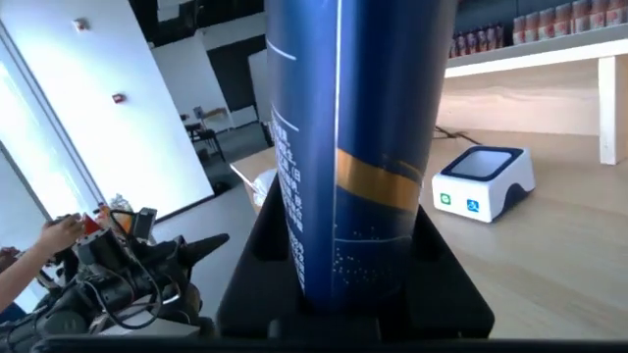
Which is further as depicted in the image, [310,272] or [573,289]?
[573,289]

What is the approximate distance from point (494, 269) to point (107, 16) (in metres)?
3.911

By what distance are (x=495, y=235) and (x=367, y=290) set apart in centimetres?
40.5

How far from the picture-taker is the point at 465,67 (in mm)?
599

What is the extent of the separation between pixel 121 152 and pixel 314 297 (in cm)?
382.3

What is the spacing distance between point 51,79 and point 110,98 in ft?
1.662

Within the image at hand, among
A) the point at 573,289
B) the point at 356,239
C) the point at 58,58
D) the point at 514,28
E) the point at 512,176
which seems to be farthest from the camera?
the point at 58,58

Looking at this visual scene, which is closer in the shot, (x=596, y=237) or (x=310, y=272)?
(x=310, y=272)

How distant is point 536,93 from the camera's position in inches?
23.58

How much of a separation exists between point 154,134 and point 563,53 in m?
3.611

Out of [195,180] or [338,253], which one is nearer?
[338,253]

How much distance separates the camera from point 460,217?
0.465m

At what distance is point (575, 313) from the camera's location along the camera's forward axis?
0.280 meters

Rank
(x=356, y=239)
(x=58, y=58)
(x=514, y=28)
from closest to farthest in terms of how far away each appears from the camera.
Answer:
(x=356, y=239) < (x=514, y=28) < (x=58, y=58)

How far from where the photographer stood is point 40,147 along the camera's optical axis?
3059 millimetres

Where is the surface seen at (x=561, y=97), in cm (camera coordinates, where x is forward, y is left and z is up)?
(55.8, -44.1, 14.1)

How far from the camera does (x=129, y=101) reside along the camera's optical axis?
3.287m

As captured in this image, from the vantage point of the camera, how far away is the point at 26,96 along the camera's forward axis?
116.77 inches

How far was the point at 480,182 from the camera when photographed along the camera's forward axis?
41.7 cm

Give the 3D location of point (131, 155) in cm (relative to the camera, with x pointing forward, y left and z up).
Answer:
(336.5, 189.3, 23.0)

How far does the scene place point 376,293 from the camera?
6.9 cm

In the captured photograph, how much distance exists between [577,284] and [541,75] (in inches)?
16.78

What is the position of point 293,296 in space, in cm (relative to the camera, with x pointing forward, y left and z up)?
(7.2, 0.4, -2.7)
